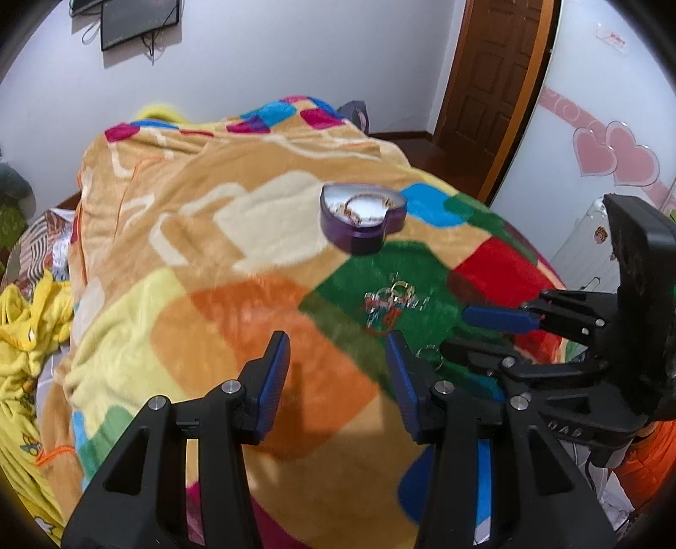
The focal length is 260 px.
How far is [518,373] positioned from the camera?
0.340 feet

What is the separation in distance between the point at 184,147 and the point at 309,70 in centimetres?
115.0

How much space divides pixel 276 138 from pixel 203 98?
84.7cm

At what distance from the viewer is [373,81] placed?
140.6cm

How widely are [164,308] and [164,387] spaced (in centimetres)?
6.7

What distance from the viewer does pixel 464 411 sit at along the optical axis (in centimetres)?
6.1

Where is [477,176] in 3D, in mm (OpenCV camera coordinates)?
(1095, -750, 1732)

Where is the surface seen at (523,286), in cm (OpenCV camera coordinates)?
(21.4, 1.6, 24.5)

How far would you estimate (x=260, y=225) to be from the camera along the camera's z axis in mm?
286

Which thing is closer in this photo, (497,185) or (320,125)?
(320,125)

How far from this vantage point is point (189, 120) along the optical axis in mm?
1037

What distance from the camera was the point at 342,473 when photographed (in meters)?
0.12

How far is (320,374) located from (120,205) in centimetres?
49.2

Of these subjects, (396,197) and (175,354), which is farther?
(396,197)

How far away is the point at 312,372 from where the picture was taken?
158 mm

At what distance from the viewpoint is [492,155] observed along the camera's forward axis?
1.55 m

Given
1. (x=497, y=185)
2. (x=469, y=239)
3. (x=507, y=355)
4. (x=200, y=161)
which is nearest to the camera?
(x=507, y=355)

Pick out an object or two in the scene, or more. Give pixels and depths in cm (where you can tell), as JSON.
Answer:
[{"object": "wooden door", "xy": [494, 85], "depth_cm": 122.8}, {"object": "purple heart-shaped box", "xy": [362, 221]}, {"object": "colourful patchwork blanket", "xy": [211, 254], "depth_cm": 25.0}]
